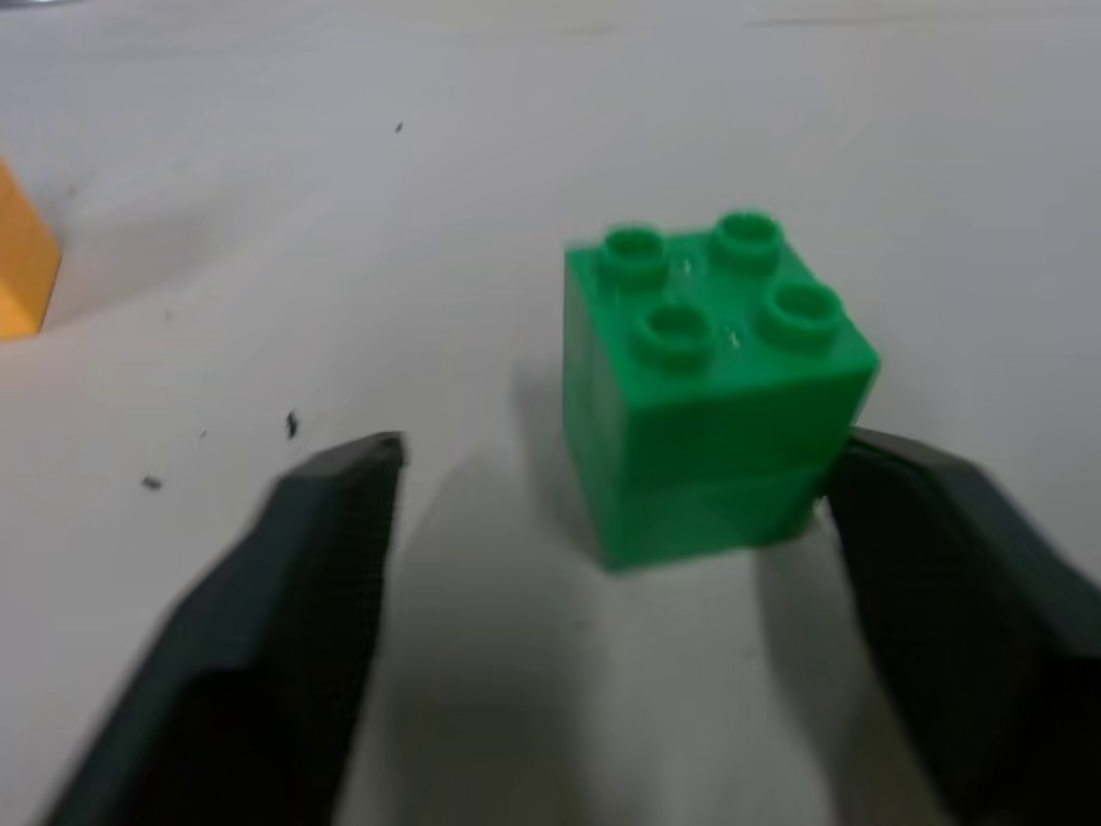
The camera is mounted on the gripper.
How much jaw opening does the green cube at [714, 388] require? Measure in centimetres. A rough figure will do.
About 5 cm, judging by the image.
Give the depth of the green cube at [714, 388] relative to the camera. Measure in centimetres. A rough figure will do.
Around 8 cm.
